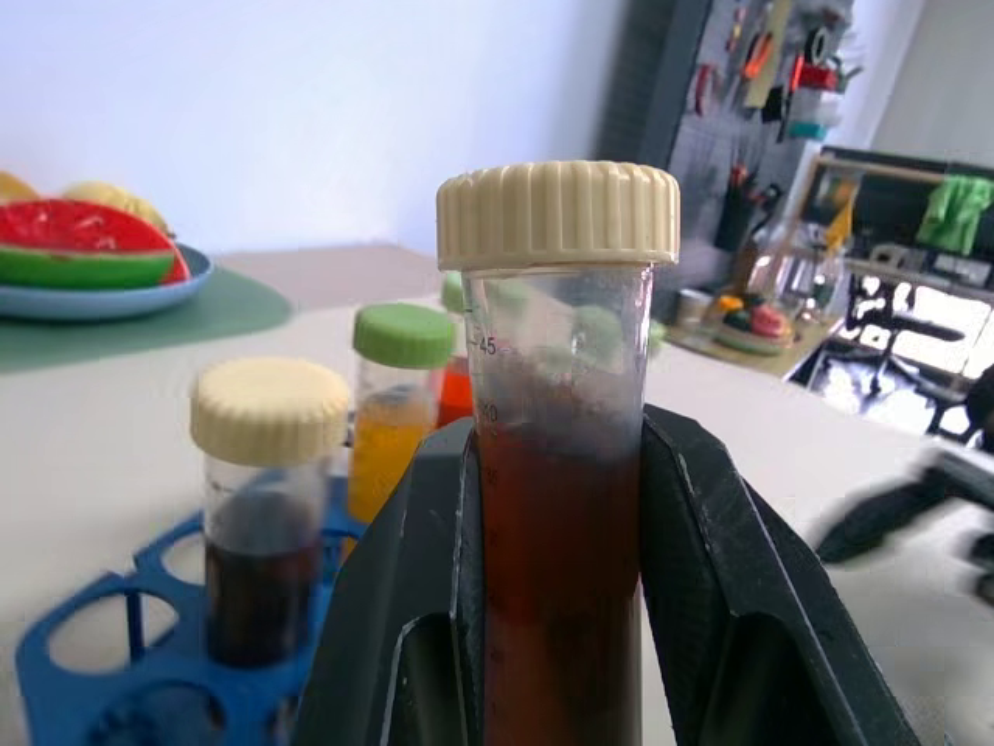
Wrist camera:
Q: In this picture, how far from the camera is the pale yellow cap? Measure in centimeters.
A: As far as I can tell, the pale yellow cap is 7.2 cm from the camera.
Q: Please tell me how long the pale yellow cap is. Measure in centimeters.
A: Judging from the image, the pale yellow cap is about 3.2 cm long.
Q: Judging from the image, how far is the dark brown test tube from the pale yellow cap? Measure in centimeters.
A: The actual distance between the dark brown test tube and the pale yellow cap is close to 5.0 cm.
Q: need width of the pale yellow cap
Measure in centimeters.
A: The pale yellow cap has a width of 1.2 cm.
Q: Depth estimate for the dark brown test tube, please. Measure in centimeters.
A: Relative to the camera, the dark brown test tube sits at a depth of 8.3 cm.
